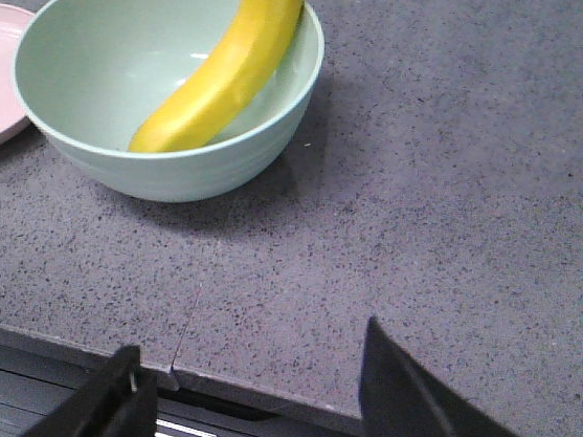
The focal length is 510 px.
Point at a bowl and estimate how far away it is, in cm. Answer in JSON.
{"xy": [97, 64], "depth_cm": 39.0}
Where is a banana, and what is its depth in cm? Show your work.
Pixel: (242, 62)
Opposite edges: (202, 63), (249, 101)
Apparent size = √((249 - 202)² + (101 - 63)²) = 60 px
Physical size ≈ 4.1 cm
Depth = focal length × physical size / apparent size = 510 × 4.1 / 60 = 34.9 cm
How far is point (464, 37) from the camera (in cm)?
47.0
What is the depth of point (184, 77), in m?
0.424
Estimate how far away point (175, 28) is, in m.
0.410
